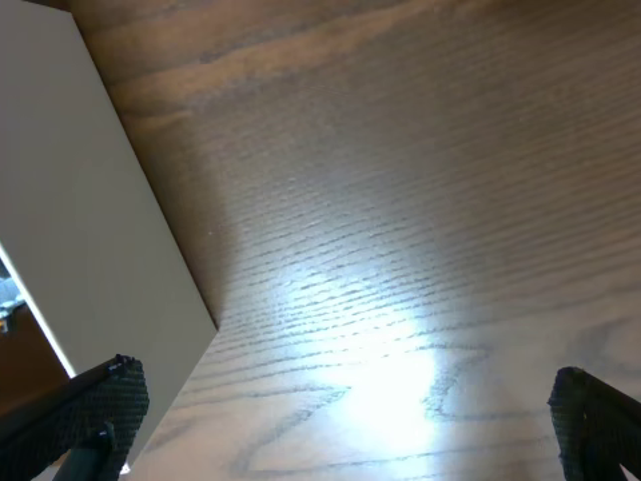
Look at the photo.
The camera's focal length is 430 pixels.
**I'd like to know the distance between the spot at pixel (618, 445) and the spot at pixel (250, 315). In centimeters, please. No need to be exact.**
About 21cm.

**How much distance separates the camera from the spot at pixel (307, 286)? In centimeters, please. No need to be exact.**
It's about 25cm away.

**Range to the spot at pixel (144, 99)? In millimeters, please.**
I'd estimate 227mm.

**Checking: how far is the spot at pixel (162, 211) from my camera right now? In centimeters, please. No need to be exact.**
Somewhere near 25cm.

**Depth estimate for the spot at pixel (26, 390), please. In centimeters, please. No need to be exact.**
Estimated at 29cm.

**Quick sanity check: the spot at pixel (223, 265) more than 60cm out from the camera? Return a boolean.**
false

